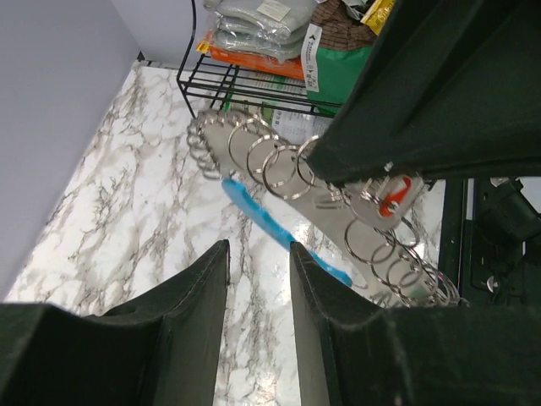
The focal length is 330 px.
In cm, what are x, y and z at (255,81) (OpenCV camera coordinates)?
(-2.9, -21.2, 55.7)

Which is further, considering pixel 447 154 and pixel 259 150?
pixel 259 150

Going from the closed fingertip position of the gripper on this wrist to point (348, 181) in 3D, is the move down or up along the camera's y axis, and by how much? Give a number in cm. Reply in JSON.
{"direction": "up", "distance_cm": 2.8}

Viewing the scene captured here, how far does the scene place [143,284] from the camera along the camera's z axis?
0.566 m

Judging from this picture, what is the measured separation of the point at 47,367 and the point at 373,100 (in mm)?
109

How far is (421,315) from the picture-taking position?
0.034m

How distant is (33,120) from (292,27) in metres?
0.477

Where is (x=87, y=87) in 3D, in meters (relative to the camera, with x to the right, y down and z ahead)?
(-0.382, -0.246, 0.676)

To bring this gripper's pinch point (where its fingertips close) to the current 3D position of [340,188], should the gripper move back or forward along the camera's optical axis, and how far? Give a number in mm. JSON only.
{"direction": "back", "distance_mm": 22}

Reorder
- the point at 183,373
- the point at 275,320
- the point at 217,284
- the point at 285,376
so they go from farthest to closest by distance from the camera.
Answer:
the point at 275,320
the point at 285,376
the point at 217,284
the point at 183,373

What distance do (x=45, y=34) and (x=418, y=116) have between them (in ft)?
2.301

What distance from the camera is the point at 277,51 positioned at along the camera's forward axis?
0.489 m

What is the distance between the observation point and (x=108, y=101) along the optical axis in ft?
2.421

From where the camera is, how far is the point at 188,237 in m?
0.591

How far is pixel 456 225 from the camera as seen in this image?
0.547m

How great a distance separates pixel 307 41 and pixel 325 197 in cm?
31.5

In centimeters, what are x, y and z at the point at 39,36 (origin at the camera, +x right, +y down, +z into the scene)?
(-40.1, -29.2, 56.2)

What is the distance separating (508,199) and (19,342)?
0.505 m

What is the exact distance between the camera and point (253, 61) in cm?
52.3

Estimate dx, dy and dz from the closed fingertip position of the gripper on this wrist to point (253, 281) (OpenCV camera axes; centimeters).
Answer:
(-2.6, 10.3, 39.7)

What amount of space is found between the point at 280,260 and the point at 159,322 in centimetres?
50.0

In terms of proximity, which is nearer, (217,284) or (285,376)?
(217,284)

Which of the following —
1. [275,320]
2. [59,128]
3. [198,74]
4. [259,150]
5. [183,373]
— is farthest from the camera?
[198,74]

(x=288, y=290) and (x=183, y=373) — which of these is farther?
(x=288, y=290)

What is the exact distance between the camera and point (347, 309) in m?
0.075

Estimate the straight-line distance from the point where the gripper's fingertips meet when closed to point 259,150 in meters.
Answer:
0.044

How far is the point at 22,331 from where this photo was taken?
33mm
